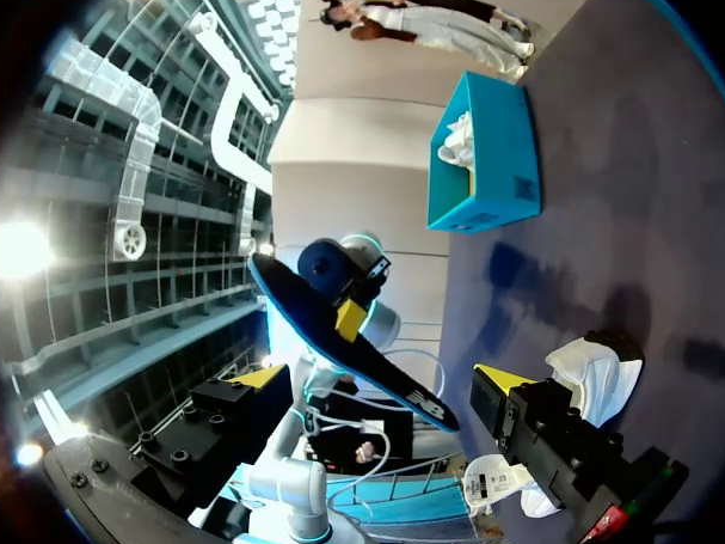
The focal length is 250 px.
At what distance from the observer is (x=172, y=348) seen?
127.40 inches

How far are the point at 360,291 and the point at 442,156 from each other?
538mm

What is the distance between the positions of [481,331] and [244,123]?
6.277 m

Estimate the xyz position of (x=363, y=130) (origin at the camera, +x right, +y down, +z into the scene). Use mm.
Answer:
(-8, -1064, 1688)

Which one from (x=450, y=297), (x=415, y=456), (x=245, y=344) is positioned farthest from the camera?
(x=245, y=344)

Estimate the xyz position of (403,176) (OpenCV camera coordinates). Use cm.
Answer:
(27.4, -66.6, 164.4)

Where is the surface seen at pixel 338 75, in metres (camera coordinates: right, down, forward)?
(-0.233, -1.615, 1.609)

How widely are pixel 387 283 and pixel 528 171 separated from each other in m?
1.747

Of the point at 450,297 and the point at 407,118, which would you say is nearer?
the point at 450,297

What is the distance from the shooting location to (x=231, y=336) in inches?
214.03

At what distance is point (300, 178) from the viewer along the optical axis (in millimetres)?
1716

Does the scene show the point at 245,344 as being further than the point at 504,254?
Yes

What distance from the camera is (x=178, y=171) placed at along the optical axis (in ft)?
11.295

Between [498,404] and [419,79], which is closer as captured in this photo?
[498,404]

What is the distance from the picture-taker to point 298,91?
67.74 inches

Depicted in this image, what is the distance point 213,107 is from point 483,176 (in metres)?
5.590

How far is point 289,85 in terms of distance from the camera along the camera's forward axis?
465.5 cm

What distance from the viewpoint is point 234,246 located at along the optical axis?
5564 millimetres

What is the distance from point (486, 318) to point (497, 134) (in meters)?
0.438

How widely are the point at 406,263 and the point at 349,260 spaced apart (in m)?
1.747

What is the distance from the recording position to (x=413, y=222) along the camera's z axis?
1871 millimetres

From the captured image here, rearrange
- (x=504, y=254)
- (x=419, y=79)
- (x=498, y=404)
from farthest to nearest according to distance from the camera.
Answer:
(x=419, y=79) > (x=504, y=254) > (x=498, y=404)

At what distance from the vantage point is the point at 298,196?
1804 millimetres
